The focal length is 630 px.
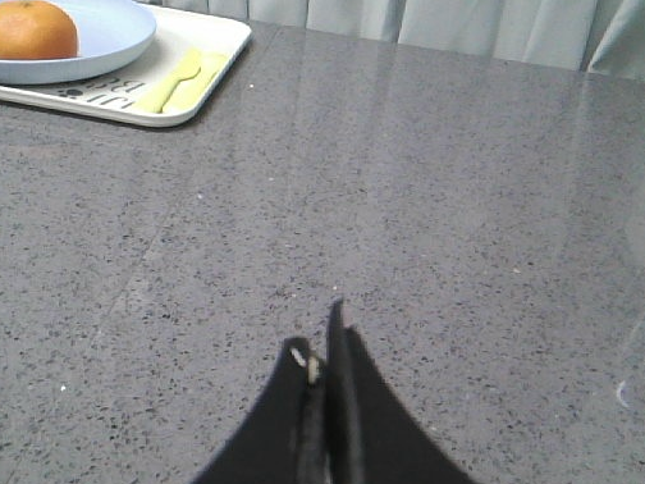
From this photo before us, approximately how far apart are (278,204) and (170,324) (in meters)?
0.133

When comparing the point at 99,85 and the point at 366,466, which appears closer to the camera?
the point at 366,466

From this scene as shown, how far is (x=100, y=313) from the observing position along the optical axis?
1.070 feet

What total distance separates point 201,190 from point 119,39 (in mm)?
292

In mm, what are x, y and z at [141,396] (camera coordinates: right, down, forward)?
(-82, 69, 288)

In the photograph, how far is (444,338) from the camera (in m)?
0.344

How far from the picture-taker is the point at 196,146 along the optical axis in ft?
1.569

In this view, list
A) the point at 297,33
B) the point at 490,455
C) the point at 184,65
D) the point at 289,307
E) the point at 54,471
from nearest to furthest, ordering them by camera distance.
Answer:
the point at 54,471 → the point at 490,455 → the point at 289,307 → the point at 184,65 → the point at 297,33

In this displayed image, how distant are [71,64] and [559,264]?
39.8cm

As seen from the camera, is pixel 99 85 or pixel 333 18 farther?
pixel 333 18

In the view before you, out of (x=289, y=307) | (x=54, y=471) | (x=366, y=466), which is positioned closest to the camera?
(x=366, y=466)

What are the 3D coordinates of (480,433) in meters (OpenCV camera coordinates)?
(0.072, 0.087, 0.297)

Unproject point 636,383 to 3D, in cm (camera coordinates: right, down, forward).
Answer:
(16.3, 7.3, 33.6)

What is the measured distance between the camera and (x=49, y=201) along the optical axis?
396 mm

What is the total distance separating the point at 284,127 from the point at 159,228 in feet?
0.580

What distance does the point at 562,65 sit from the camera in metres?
0.741

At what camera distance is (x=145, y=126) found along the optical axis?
494 millimetres

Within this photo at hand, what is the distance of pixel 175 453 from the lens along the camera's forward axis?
0.267m

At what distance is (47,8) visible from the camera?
19.76 inches

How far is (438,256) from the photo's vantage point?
40.4cm

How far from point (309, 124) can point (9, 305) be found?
0.291 m

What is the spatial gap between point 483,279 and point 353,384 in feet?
1.021

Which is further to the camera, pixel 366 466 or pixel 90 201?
pixel 90 201
